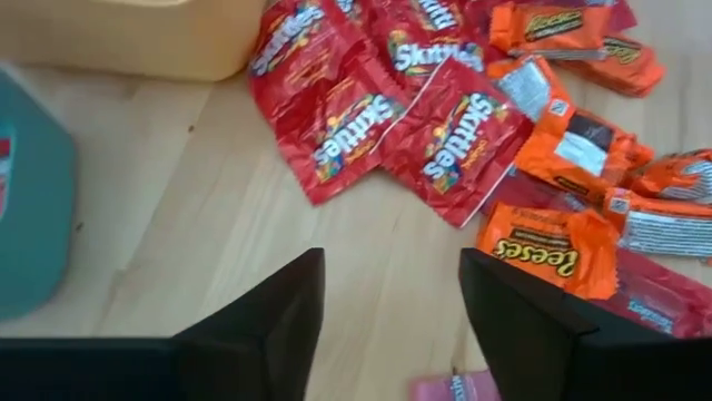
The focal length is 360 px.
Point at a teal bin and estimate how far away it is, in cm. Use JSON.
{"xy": [32, 201], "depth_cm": 17.3}
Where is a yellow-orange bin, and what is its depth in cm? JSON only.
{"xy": [122, 40], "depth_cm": 18.7}
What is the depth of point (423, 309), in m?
0.20
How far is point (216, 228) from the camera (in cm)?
21.0
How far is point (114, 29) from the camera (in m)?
0.18
